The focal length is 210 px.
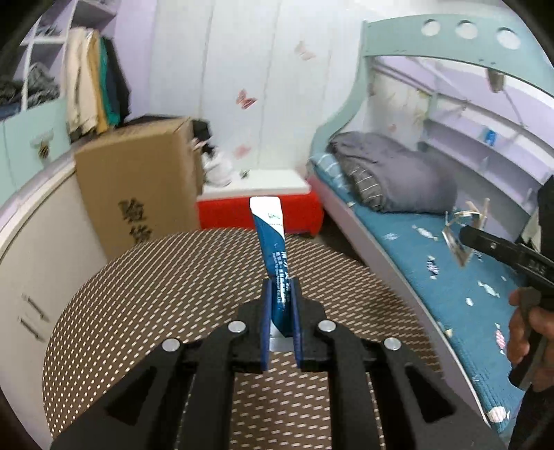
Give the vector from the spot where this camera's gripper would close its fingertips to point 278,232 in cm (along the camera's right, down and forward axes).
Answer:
(0.0, -3.4, 1.0)

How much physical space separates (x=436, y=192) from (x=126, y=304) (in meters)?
1.492

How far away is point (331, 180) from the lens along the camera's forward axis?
131.1 centimetres

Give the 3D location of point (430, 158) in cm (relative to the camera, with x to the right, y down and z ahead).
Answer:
(104.7, -50.2, 112.8)

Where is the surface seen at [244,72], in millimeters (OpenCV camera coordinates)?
(-208, -972, 1023)

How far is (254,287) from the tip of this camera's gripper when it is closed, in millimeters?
171

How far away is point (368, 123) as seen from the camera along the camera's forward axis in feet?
4.614

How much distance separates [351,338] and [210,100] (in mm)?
1394

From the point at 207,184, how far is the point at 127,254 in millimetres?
962

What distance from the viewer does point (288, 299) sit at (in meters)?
0.111

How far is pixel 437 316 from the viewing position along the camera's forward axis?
1.827ft

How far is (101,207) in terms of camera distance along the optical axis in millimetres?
607

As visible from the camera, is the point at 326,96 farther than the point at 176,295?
Yes

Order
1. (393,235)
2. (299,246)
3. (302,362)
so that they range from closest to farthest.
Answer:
(302,362) < (299,246) < (393,235)

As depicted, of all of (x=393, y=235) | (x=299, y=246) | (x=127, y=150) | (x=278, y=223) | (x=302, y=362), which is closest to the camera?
(x=302, y=362)

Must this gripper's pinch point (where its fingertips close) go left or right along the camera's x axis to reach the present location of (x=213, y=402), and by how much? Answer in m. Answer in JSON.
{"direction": "left", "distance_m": 0.016}

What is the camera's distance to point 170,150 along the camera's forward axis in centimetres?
58.5

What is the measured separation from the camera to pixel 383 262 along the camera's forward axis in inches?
33.36

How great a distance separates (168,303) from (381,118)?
181.3cm

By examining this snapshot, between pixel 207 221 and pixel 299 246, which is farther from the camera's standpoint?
pixel 207 221

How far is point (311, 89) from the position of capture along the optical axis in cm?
118.1

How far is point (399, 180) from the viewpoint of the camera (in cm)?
99.0

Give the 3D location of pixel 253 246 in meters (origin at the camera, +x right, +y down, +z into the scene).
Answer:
(-0.042, 0.026, 0.361)

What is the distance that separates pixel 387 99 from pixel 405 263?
134.9 cm

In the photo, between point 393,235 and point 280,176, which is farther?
point 280,176

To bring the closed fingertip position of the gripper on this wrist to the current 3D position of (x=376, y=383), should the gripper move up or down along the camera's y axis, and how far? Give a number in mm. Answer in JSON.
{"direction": "down", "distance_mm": 19}

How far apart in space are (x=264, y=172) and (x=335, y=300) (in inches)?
49.57
